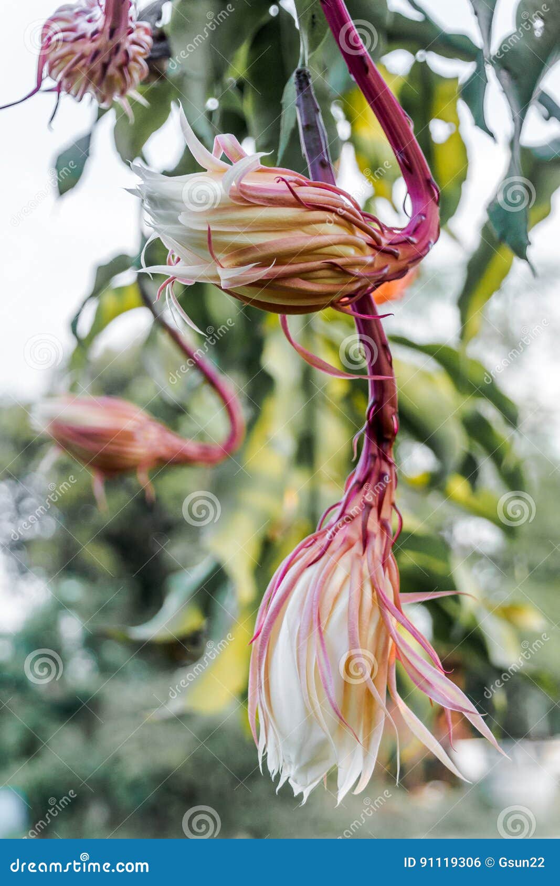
What's the distance to the elongated flower tube @ (344,625) from the camera position?
approximately 0.398 m
Please report the distance between the lens and the hanging bud @ (274,233).
approximately 0.370 m
What distance is there between the hanging bud @ (274,233) and the green leaf @ (466,375)?
approximately 0.324 m
Which lies at a shorter distance from the camera: the spot at (273,231) or the green leaf @ (466,375)?
the spot at (273,231)
Which is nearer in depth, the spot at (304,208) or the spot at (225,662)?
the spot at (304,208)
How far does the camera sit from the spot at (278,280)?
approximately 0.369 m
